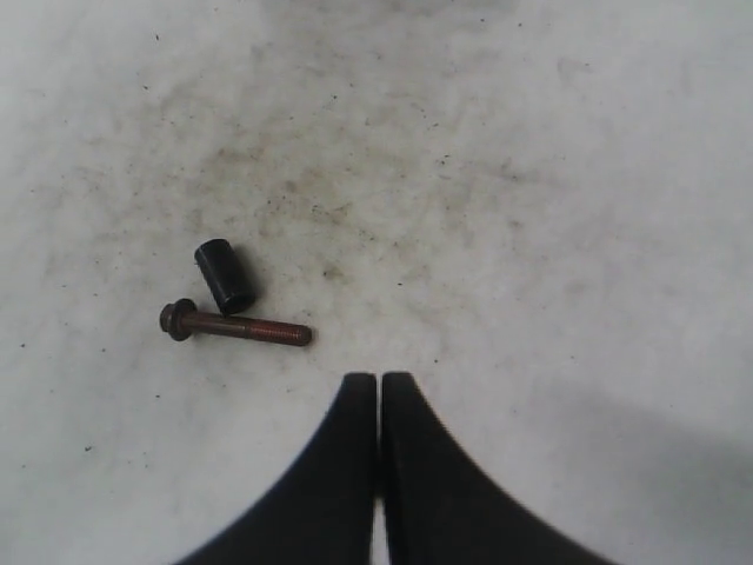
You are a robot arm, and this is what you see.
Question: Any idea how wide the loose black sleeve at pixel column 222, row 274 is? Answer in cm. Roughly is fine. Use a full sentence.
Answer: The span of the loose black sleeve at pixel column 222, row 274 from edge to edge is 2 centimeters.

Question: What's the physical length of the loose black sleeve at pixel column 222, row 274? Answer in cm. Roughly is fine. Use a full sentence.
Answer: The overall length of the loose black sleeve at pixel column 222, row 274 works out to 4 centimeters.

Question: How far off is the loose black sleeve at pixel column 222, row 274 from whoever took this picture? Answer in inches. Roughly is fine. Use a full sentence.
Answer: The loose black sleeve at pixel column 222, row 274 has a depth from the camera of 11 inches.

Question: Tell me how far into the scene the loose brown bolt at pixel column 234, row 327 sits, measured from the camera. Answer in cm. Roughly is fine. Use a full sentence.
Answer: The loose brown bolt at pixel column 234, row 327 appears at a camera distance of 27 centimeters.

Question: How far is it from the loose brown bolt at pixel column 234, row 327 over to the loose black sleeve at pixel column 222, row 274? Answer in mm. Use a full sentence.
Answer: Going straight from the loose brown bolt at pixel column 234, row 327 to the loose black sleeve at pixel column 222, row 274 covers 26 millimeters.

